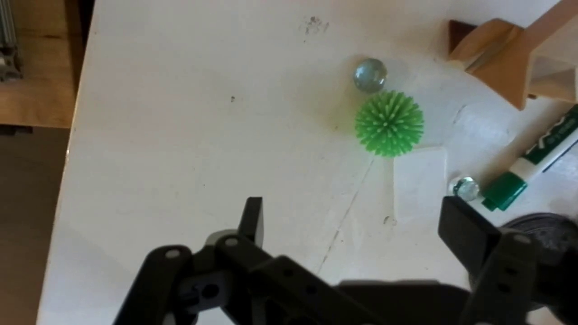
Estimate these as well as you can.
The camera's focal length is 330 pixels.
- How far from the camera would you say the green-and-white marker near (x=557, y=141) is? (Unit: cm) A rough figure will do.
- 21 cm
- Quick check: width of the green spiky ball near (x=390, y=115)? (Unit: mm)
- 36 mm
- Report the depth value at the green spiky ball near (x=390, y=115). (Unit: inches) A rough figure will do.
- 7 in
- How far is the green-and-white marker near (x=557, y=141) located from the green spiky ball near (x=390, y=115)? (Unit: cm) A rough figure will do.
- 12 cm
